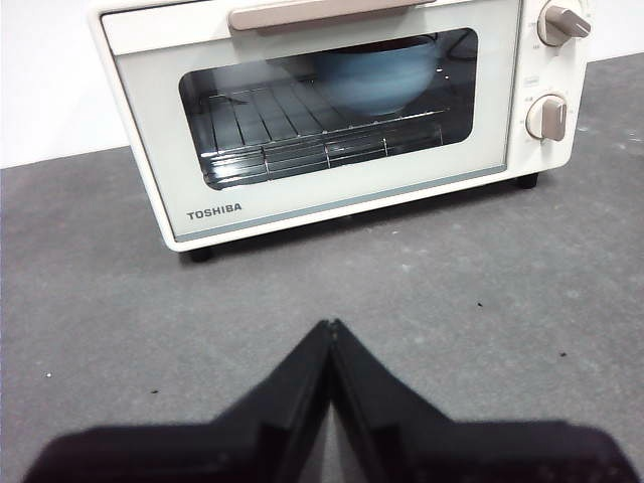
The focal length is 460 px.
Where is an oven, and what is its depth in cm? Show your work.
Position in the image: (331, 110)
Edge pixels: (127, 131), (574, 131)
Size in the image = 574 - 127 = 447 px
Actual size ≈ 36.8 cm
Depth = focal length · actual size / size in the image = 460 · 36.8 / 447 = 37.9 cm
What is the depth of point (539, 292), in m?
0.32
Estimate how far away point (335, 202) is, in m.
0.39
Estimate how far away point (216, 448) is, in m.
0.05
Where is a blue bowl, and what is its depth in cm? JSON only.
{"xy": [374, 73], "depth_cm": 34.2}
